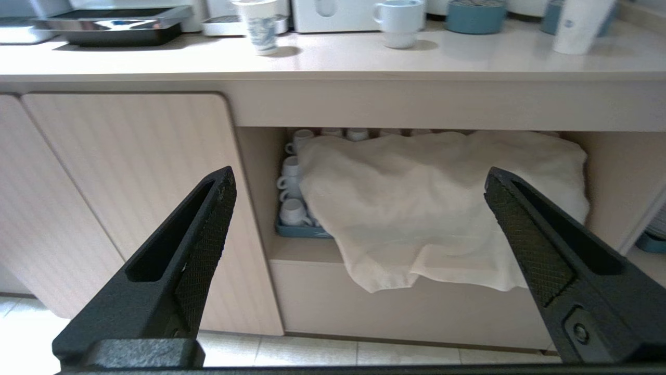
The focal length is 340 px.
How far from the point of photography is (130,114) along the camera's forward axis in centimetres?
63.4

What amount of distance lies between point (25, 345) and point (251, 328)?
32.43 inches

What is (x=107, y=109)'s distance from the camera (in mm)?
631

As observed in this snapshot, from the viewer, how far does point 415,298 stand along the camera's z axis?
915 millimetres

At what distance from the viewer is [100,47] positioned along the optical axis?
731mm

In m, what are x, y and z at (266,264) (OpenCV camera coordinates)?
(-0.173, 0.198, 0.872)

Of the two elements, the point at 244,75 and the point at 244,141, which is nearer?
the point at 244,75

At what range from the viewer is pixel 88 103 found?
627 mm

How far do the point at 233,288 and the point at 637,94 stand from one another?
0.967 meters

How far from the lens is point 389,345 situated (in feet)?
3.558

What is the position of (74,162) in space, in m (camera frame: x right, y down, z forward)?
(-0.559, -0.053, 0.724)

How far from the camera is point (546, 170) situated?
0.804 m

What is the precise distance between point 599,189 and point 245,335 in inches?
43.20

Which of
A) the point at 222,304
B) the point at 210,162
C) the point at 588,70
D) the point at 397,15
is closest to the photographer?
the point at 588,70

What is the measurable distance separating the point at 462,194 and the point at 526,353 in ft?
2.042

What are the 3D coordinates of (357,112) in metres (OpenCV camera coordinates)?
(0.042, -0.132, 0.598)

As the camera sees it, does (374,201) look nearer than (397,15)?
No

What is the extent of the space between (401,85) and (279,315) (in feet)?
2.511

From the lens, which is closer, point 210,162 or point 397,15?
point 397,15

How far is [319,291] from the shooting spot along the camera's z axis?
3.070ft

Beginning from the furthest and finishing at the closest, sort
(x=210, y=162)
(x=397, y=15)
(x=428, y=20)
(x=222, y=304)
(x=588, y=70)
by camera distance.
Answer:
(x=222, y=304)
(x=428, y=20)
(x=210, y=162)
(x=397, y=15)
(x=588, y=70)

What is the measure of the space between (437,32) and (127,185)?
0.752m

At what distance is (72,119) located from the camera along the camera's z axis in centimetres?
65.2
